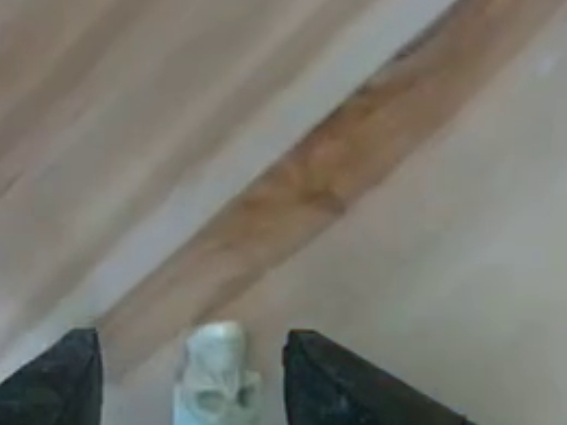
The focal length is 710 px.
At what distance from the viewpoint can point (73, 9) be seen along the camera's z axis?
0.273ft

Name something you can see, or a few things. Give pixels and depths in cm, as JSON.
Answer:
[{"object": "pale skull", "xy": [212, 393], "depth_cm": 12.3}]

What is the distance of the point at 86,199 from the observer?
0.10 meters

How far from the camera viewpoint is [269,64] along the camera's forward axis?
0.316 feet

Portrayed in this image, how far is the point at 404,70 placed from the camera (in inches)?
4.10

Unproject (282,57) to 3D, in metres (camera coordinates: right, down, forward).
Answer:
(-0.001, -0.020, 0.097)

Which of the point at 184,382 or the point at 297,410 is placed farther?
the point at 184,382

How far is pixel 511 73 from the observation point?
0.11 meters

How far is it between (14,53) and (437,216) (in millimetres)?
71

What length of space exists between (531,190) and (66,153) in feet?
0.25

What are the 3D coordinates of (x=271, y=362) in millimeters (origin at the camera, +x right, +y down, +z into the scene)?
(-2, 26, 125)

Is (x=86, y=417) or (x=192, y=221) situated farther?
(x=192, y=221)

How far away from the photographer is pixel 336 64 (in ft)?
0.33

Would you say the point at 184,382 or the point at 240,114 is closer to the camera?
the point at 240,114

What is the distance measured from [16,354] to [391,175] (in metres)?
0.06

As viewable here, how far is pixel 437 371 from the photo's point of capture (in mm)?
140

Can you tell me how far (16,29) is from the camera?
8.2 cm
